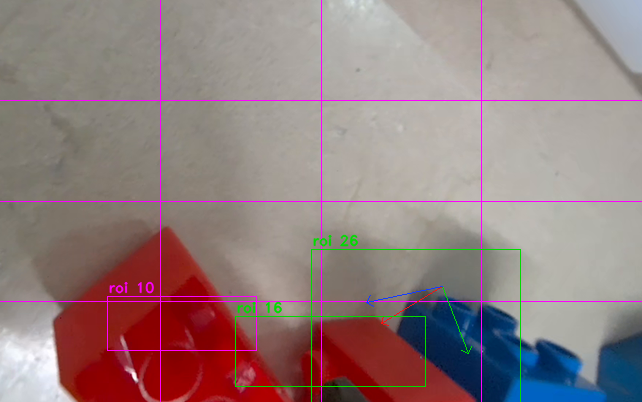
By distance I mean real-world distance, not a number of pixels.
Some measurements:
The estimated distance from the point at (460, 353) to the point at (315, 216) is 4.6 cm.
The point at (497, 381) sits 13.6 cm from the camera.
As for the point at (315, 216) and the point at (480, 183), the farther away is the point at (480, 183).
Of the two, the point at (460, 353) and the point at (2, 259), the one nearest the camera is the point at (2, 259).
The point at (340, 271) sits 14.2 cm from the camera.
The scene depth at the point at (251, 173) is 11.8 cm.
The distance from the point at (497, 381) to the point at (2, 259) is 11.4 cm.
